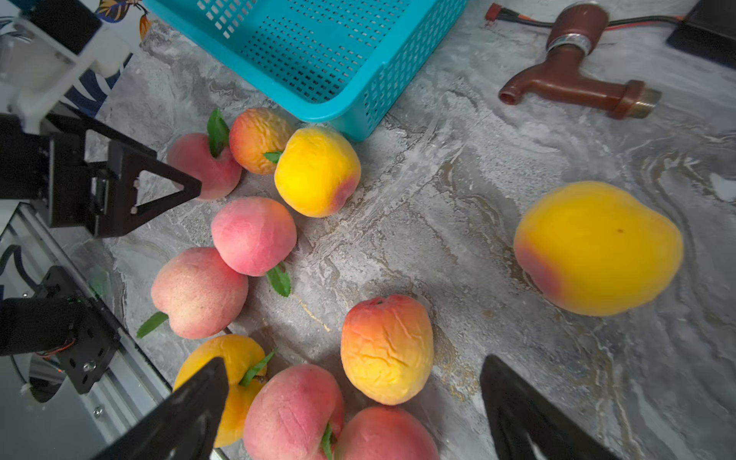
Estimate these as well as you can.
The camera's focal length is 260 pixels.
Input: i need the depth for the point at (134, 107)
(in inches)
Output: 18 inches
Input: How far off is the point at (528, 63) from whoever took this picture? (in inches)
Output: 10 inches
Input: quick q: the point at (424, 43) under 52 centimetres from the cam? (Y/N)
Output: Y
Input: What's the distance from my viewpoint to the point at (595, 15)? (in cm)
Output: 21 centimetres
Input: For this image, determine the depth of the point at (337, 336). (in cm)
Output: 25 centimetres
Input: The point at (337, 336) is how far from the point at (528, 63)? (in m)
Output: 0.31 metres
